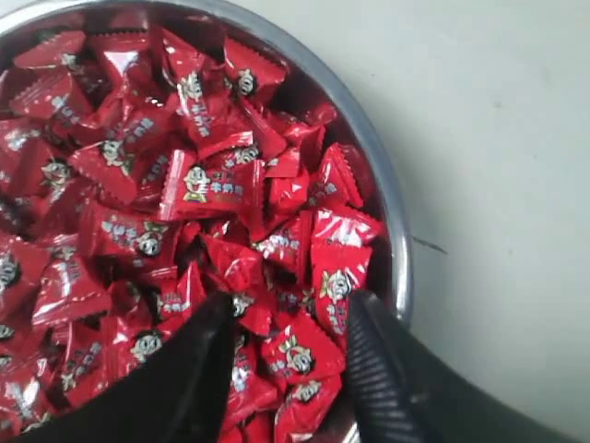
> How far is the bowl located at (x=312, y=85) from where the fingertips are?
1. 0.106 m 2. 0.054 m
1
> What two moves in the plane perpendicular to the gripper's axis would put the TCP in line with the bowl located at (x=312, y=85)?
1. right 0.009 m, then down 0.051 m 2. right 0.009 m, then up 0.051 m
2
